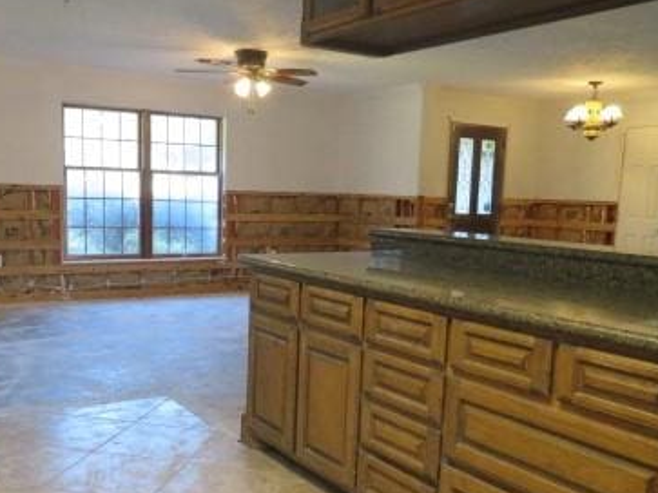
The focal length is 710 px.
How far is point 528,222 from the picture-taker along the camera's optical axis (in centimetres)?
980

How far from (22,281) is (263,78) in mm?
3511

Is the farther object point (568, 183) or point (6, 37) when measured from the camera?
point (568, 183)

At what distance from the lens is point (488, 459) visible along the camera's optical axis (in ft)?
7.24

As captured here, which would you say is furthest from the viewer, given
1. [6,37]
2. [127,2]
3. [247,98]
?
[247,98]

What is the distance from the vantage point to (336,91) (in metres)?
9.24

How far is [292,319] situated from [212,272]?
5.82 m

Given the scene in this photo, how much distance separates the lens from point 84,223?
7.95 meters

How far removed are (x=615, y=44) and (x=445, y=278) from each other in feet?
13.4

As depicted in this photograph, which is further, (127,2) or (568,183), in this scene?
(568,183)

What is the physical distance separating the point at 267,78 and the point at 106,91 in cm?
248

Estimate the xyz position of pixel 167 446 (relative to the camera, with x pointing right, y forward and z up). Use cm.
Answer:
(-79, 340, -98)

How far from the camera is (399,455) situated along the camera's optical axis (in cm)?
256

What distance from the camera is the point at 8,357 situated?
506cm

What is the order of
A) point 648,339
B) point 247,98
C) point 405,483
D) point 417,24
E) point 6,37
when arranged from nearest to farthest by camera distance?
1. point 648,339
2. point 405,483
3. point 417,24
4. point 6,37
5. point 247,98

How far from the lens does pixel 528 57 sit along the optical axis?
21.9 ft

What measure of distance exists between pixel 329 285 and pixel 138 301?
5.41 meters

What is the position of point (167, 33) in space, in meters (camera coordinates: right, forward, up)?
(-1.30, 5.82, 1.70)

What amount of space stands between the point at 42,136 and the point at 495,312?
6.58 meters

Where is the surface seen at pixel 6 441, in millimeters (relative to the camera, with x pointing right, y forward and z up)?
(-1592, 3389, -960)

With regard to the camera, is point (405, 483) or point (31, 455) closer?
point (405, 483)

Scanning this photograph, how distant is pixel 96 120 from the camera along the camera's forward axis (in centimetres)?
797

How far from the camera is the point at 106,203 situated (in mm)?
8083
